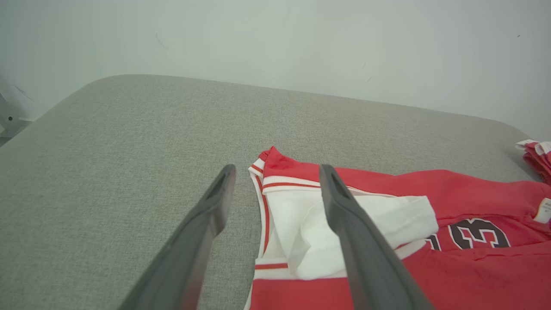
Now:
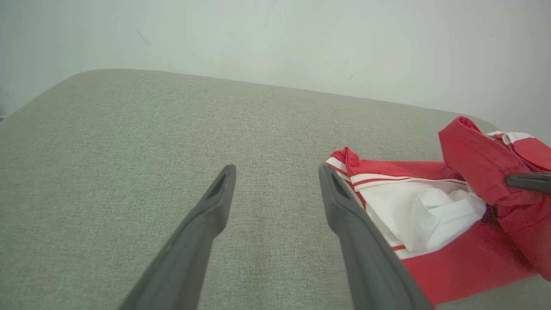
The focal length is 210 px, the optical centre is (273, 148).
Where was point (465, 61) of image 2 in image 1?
[490, 63]
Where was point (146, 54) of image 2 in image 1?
[163, 59]
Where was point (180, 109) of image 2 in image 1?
[199, 117]
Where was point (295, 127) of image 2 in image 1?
[316, 136]
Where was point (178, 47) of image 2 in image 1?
[194, 52]
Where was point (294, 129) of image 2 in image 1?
[315, 138]
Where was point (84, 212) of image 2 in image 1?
[106, 227]
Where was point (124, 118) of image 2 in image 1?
[144, 127]
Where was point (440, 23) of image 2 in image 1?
[464, 24]
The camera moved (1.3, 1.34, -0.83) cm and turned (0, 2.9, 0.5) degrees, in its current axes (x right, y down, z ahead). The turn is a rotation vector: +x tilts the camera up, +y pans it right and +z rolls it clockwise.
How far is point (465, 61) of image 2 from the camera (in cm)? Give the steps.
In image 1: (490, 63)
Lens distortion: too large to triangulate
Depth by eye: about 62.2 cm
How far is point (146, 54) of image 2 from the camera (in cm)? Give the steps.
In image 1: (163, 59)
Lens distortion: small
With the camera's turn undone = (163, 59) rotated by (0, -2.9, -0.5) degrees = (148, 57)
Shift in y = 57 - 54 = 3 px, too small to triangulate
Depth by eye: about 54.3 cm
